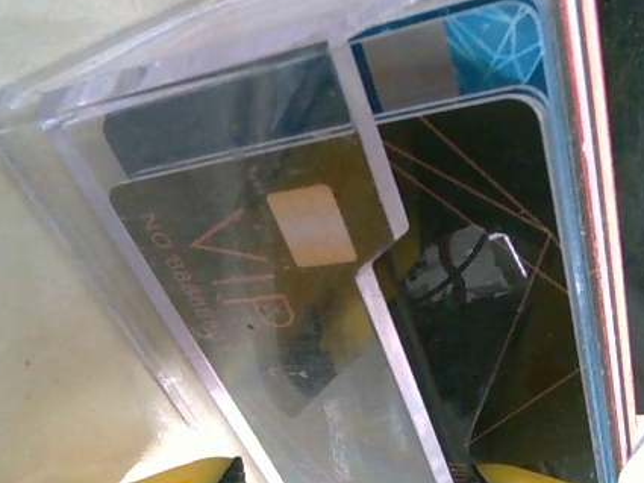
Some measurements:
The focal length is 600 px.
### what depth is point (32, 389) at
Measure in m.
0.085 meters

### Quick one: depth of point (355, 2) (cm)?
6.2 centimeters

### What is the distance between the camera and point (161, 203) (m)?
0.077 meters

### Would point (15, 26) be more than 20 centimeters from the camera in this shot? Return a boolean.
false

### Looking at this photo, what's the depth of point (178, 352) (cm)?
10.0 centimeters

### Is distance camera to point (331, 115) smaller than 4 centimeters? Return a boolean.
false

